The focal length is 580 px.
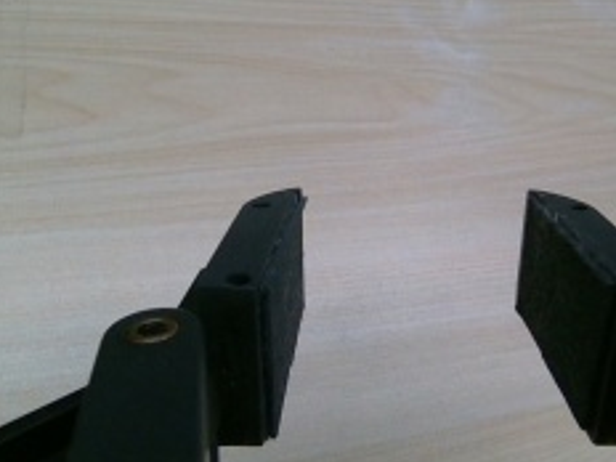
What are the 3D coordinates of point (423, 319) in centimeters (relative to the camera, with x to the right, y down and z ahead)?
(3.9, 2.9, 18.7)

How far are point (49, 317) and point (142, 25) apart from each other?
13.2cm

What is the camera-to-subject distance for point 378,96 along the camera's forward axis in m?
0.243

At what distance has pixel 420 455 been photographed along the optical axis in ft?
0.535

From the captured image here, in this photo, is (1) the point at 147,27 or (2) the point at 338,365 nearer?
(2) the point at 338,365

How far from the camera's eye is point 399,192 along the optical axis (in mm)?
216

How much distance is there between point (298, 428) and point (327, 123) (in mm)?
120

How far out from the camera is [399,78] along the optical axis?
25.2 centimetres

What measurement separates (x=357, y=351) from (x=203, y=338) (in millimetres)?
110

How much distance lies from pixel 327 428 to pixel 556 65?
213mm

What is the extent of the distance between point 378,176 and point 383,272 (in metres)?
0.042

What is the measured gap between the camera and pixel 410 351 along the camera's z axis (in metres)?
0.180

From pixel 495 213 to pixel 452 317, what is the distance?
5.1 cm

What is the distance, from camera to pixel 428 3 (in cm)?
28.6

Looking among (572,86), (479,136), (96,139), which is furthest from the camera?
(572,86)

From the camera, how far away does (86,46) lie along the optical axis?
236 millimetres

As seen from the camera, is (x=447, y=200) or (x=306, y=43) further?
(x=306, y=43)

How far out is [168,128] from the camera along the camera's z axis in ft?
0.715

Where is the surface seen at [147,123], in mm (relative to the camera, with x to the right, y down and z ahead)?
(-57, -39, 218)

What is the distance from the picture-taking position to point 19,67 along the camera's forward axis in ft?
0.737

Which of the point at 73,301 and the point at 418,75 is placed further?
the point at 418,75

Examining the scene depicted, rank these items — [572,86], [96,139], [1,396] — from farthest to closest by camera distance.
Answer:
[572,86] > [96,139] > [1,396]

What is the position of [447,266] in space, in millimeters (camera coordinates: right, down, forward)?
(50, 13, 200)
